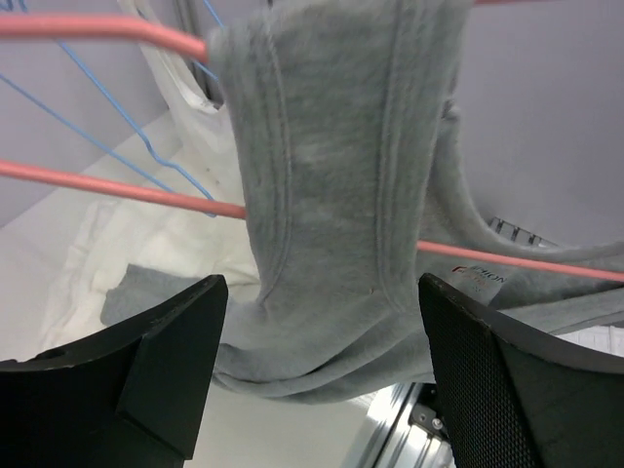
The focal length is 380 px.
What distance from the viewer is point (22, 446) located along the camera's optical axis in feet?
0.179

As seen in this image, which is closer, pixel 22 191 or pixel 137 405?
pixel 137 405

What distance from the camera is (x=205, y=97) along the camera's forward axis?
0.581m

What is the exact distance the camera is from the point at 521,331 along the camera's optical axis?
8.8 centimetres

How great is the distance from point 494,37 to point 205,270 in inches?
21.20

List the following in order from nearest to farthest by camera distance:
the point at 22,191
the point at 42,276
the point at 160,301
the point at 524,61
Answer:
the point at 524,61, the point at 160,301, the point at 42,276, the point at 22,191

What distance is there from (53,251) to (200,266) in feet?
0.879

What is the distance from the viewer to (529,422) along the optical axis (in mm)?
68

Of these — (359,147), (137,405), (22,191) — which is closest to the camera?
(137,405)

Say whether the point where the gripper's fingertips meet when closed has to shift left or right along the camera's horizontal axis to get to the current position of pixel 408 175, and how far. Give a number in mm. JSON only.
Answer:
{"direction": "right", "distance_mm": 24}

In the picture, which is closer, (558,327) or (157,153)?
(558,327)

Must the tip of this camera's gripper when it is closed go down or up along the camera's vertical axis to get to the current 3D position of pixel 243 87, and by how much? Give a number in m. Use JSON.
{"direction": "up", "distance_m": 0.054}

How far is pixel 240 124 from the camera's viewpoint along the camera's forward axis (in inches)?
3.81

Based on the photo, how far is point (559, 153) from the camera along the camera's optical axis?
1.837 ft

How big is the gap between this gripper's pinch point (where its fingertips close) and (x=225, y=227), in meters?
0.560

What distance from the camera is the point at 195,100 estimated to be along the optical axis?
1.734ft

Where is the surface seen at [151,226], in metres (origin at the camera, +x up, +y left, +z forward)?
(0.014, 0.291, 0.667)

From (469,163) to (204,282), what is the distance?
61.7cm

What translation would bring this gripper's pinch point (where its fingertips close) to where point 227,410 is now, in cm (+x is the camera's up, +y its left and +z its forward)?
(-22.3, 12.4, 37.1)

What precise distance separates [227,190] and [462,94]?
0.425 meters

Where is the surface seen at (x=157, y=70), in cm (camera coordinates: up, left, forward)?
(24.4, 23.7, 56.2)

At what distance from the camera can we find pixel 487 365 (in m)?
0.086

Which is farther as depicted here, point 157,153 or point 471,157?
point 157,153

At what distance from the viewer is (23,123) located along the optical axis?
0.631 meters

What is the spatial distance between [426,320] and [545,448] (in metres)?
0.072

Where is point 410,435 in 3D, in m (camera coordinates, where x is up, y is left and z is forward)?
(-0.271, -0.127, 0.509)

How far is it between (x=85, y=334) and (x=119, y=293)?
0.075 m
